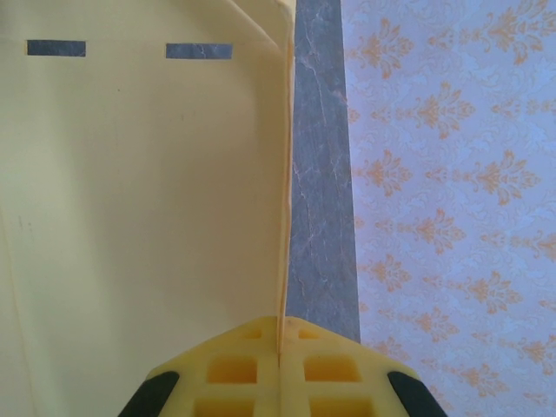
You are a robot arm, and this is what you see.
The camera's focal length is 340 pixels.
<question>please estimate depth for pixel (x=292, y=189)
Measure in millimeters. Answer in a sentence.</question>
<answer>Looking through the camera, pixel (x=292, y=189) is about 307 mm away.</answer>
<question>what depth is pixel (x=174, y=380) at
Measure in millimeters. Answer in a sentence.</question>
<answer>Pixel (x=174, y=380) appears at a camera distance of 62 mm.</answer>
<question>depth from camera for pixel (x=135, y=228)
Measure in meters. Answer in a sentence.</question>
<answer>Pixel (x=135, y=228) has a depth from the camera of 0.15 m.</answer>
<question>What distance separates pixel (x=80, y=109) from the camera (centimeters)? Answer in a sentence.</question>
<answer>From the lens, pixel (x=80, y=109) is about 14 cm away.</answer>
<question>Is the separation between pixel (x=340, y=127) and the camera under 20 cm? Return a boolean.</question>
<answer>false</answer>
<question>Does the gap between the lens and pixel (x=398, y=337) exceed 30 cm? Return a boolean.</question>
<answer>true</answer>
